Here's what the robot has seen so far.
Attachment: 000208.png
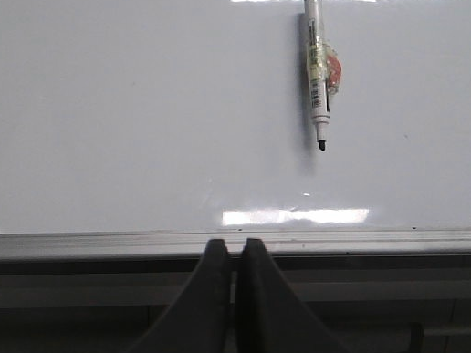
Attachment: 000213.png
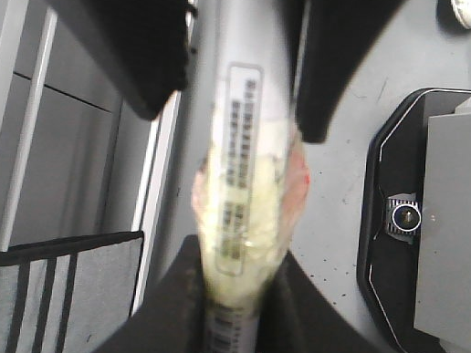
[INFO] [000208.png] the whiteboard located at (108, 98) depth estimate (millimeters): 357
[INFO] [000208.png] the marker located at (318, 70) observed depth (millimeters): 351
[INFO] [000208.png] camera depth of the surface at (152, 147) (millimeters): 353
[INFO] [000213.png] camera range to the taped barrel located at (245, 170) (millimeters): 86
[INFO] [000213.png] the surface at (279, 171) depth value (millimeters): 89
